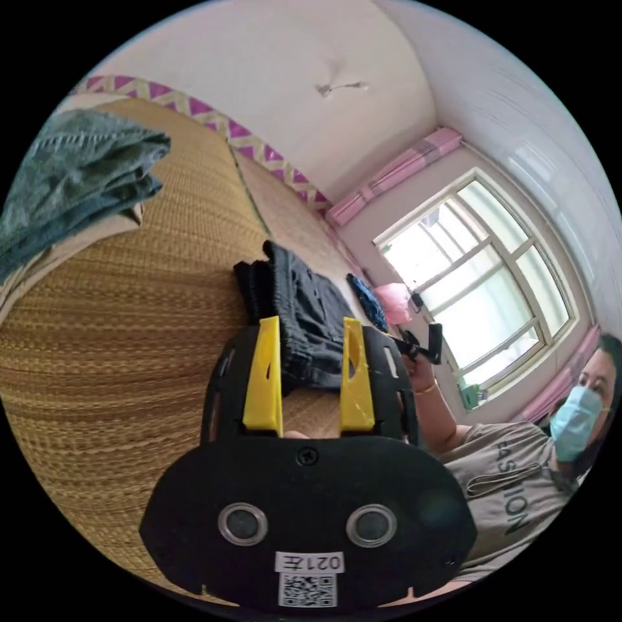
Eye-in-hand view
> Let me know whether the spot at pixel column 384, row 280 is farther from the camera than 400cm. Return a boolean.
false
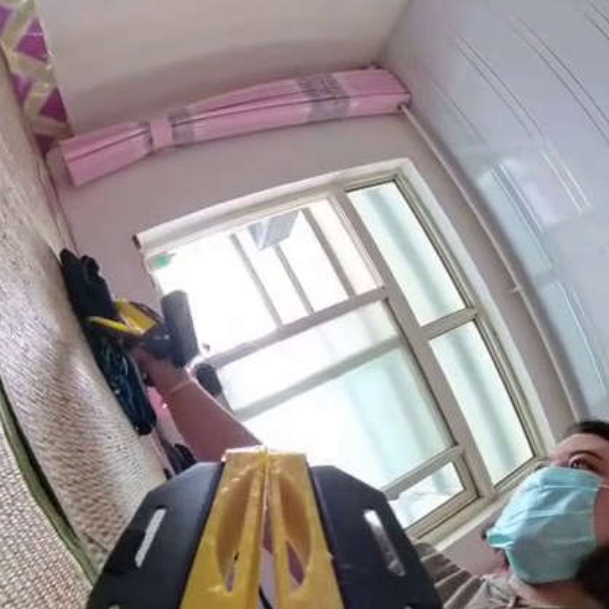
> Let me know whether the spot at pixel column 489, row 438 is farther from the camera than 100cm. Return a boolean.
true
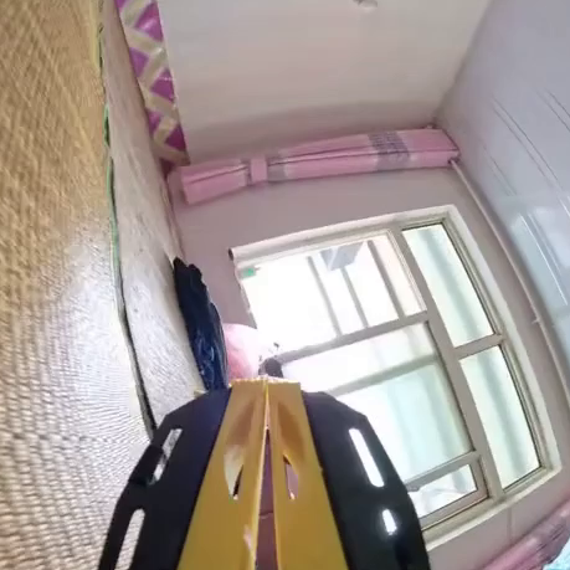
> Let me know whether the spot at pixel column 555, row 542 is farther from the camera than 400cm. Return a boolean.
false
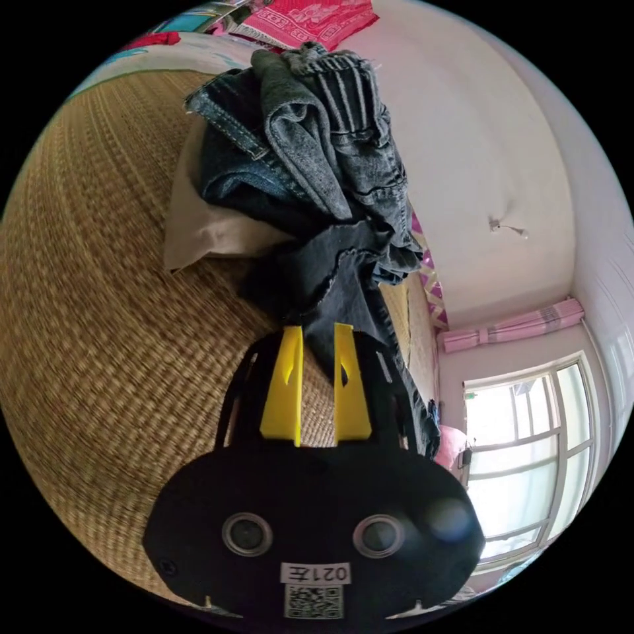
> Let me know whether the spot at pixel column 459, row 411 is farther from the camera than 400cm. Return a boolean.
false
